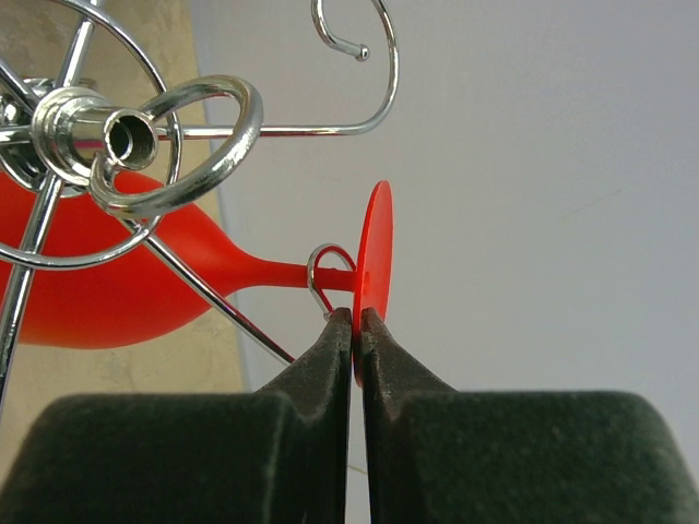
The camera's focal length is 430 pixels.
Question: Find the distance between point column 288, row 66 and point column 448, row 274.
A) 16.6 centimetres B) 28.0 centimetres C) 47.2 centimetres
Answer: B)

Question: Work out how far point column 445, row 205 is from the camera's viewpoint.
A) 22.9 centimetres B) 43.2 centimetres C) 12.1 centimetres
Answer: B)

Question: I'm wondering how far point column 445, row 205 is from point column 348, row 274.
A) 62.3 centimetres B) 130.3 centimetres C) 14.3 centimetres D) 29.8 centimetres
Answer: D)

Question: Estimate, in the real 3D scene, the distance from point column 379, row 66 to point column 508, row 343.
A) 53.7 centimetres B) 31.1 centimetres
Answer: B)

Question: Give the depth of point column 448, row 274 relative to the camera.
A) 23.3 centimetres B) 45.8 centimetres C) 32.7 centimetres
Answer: B)

